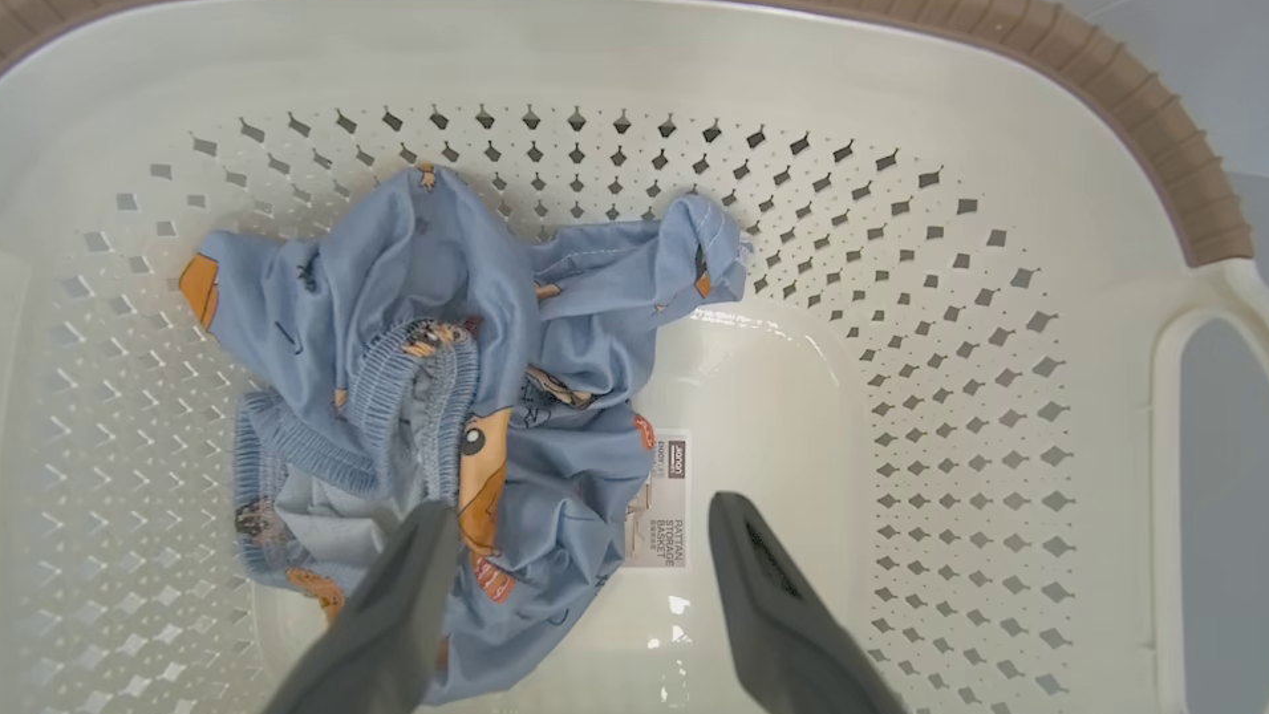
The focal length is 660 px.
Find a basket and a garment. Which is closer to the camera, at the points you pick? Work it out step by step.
Basket: pixel (175, 88), depth ≈ 13.6 cm
Garment: pixel (447, 344), depth ≈ 17.9 cm
Compare the depths: 13.6 < 17.9
Answer: basket
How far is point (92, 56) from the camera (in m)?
0.123
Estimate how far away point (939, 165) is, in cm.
16.4
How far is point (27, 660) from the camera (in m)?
0.140
